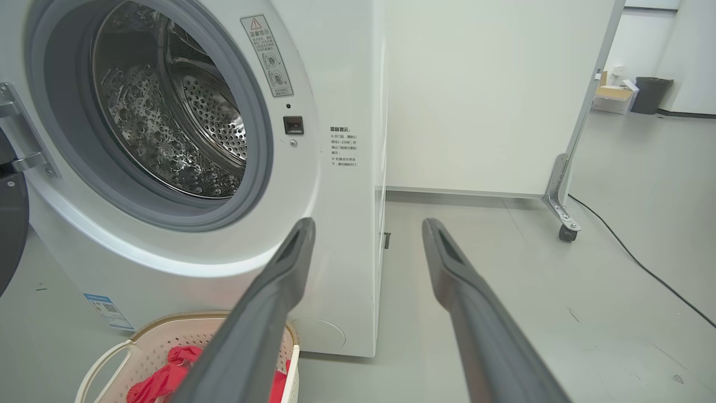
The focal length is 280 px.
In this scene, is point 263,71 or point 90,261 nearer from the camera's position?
point 263,71

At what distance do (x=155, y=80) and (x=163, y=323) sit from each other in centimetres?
46.4

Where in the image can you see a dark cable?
(648,271)

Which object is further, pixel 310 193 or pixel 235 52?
pixel 310 193

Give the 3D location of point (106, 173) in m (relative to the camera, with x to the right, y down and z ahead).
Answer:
(-0.347, -0.036, 0.373)

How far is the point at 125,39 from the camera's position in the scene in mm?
426

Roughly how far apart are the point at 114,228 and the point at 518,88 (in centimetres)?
91.6

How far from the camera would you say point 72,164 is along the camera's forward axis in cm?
35.0

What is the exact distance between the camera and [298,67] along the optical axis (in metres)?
0.255

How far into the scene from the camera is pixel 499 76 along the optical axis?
70.8 centimetres

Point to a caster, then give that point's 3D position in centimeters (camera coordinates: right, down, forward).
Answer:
(561,232), at (59.7, 9.6, 78.0)

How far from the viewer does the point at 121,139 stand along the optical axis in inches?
16.30

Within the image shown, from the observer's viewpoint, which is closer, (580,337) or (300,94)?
(300,94)

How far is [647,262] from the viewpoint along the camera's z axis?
685 millimetres

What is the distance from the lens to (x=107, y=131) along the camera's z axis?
1.283ft

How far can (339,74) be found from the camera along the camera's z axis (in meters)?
0.243

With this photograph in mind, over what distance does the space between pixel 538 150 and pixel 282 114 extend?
801 millimetres

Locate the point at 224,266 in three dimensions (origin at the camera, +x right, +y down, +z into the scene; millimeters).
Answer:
(-193, 100, 405)

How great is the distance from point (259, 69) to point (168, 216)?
256 mm
